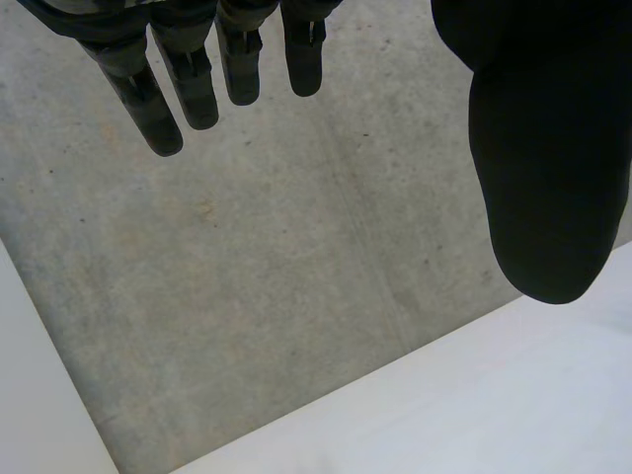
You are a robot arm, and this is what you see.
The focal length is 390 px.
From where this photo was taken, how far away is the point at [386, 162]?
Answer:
741 mm.
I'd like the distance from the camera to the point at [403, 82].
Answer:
740 mm.
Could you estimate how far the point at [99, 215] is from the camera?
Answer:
652 mm.
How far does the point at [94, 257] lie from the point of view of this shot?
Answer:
654 mm.
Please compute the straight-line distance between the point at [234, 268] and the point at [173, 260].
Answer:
106 mm.
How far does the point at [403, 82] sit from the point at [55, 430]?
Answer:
818 mm.
